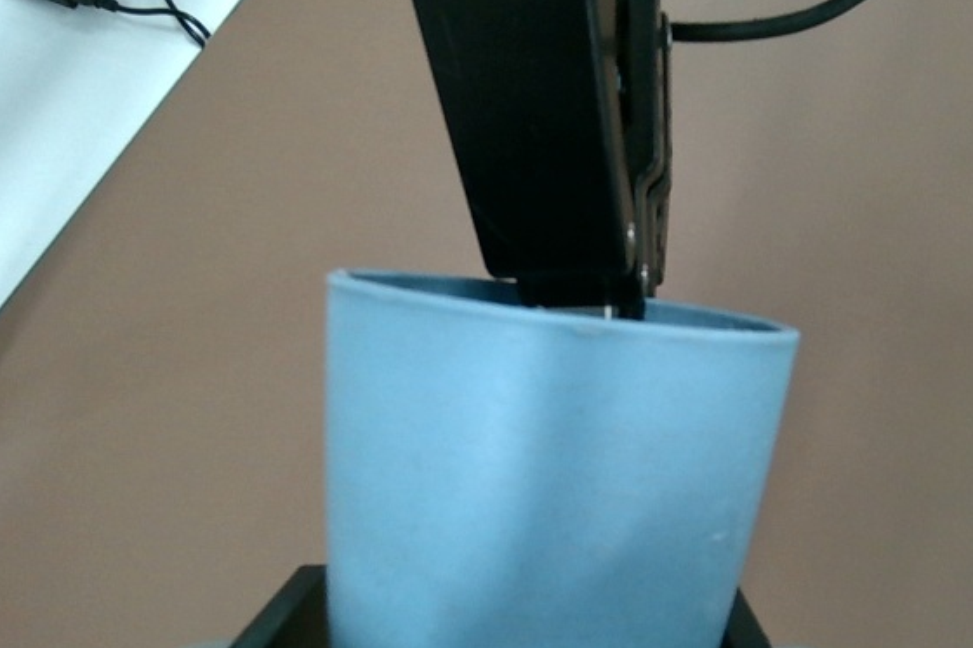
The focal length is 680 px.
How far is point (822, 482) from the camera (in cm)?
55.2
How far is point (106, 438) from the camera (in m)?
0.55
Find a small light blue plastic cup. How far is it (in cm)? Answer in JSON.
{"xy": [546, 476], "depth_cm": 9.3}
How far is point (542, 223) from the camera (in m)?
0.14
